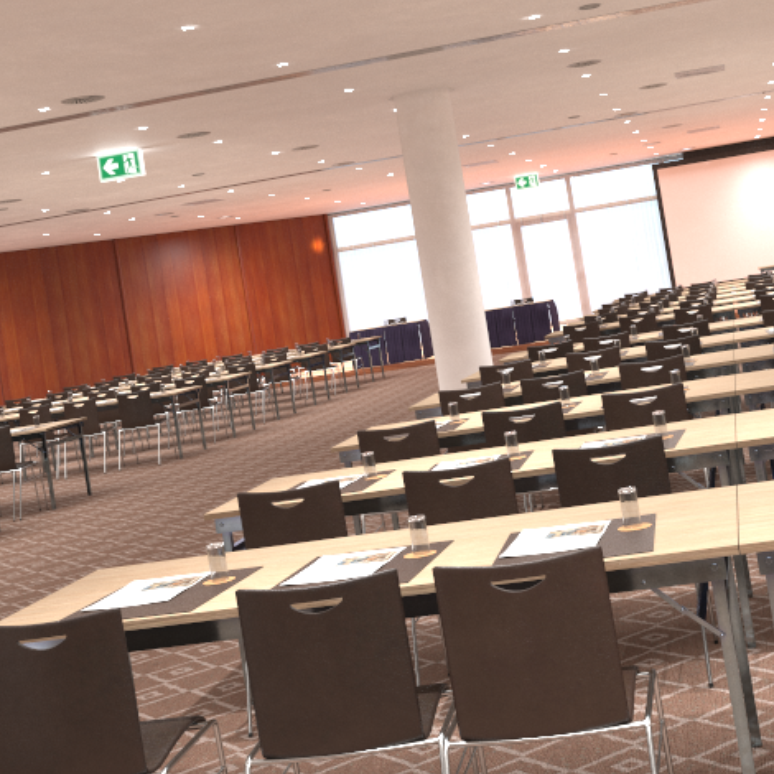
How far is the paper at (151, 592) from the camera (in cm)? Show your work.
Endpoints: (80, 610), (207, 574)
Physical span ≈ 41.4 cm
Span in pixels = √((207 − 80)² + (610 − 574)²) = 132 px
Focal length ≈ 1460 px
Depth = focal length × physical span / span in pixels = 1460 × 41.4 / 132 = 457.9 cm
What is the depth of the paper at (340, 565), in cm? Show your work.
Endpoints: (277, 585), (403, 550)
Physical span ≈ 40.0 cm
Span in pixels = √((403 − 277)² + (585 − 550)²) = 131 px
Depth = focal length × physical span / span in pixels = 1460 × 40.0 / 131 = 445.8 cm
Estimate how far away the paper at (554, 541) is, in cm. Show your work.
Endpoints: (498, 556), (609, 521)
Physical span ≈ 34.8 cm
Span in pixels = √((609 − 498)² + (556 − 521)²) = 116 px
Depth = focal length × physical span / span in pixels = 1460 × 34.8 / 116 = 438.0 cm
